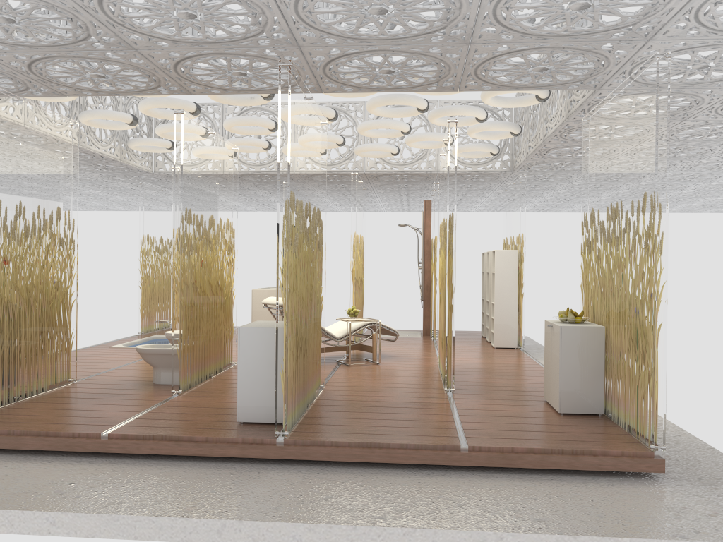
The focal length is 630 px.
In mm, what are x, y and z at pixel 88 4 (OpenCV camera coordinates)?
(-1688, -1649, 3873)

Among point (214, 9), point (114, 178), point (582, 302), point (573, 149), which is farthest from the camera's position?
point (114, 178)

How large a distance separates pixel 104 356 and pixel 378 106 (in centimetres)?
475

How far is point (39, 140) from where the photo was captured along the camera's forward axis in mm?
5617

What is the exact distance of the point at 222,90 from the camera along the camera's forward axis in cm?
573

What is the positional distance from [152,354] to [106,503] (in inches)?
110

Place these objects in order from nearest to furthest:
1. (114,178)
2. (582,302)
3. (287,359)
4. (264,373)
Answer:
1. (287,359)
2. (264,373)
3. (582,302)
4. (114,178)

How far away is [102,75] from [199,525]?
385cm

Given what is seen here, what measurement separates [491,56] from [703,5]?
56.7 inches

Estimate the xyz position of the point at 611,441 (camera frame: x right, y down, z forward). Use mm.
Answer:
(1725, 1178, 4327)

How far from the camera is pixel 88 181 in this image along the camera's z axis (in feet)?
39.7

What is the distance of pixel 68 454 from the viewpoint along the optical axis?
4.45 m

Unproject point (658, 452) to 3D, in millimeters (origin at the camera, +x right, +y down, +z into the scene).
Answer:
(1932, 1178, 4074)

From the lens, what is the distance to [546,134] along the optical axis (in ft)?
25.6

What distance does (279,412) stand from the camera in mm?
4380

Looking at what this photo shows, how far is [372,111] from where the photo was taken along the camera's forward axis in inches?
287

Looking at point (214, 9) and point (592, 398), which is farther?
point (592, 398)

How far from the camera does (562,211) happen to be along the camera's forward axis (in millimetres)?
17099

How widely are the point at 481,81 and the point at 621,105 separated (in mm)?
1188

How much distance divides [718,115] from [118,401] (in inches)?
255

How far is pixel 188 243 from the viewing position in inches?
230

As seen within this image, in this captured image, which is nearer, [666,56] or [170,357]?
[666,56]

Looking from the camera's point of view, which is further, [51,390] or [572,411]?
[51,390]
